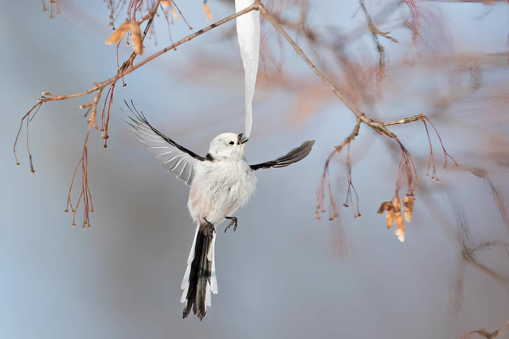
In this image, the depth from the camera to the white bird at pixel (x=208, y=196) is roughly 16.0 in.
